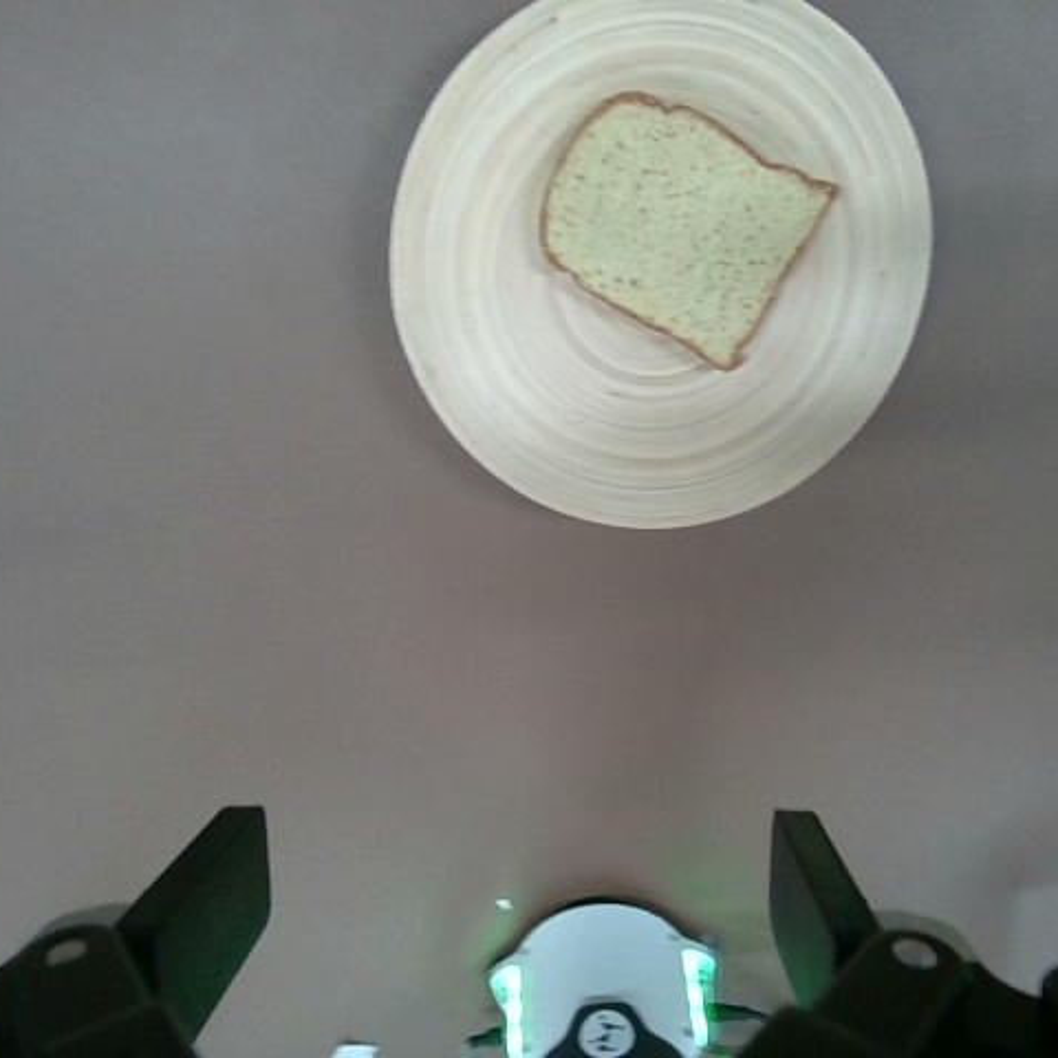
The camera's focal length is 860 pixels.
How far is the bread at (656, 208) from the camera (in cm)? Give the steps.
True size ≈ 14.1 cm
Opposite edges: (562, 154), (780, 279)
Apparent size = sqrt((780 - 562)^2 + (279 - 154)^2) = 251 px
Depth = focal length * true size / apparent size = 860 * 14.1 / 251 = 48.3 cm
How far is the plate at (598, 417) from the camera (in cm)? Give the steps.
True size ≈ 30.7 cm
Opposite edges: (391, 264), (929, 264)
Apparent size = 929 - 391 = 538 px
Depth = focal length * true size / apparent size = 860 * 30.7 / 538 = 49.1 cm
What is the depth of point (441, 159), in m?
0.46
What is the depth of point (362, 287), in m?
0.51
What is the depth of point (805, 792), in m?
0.67
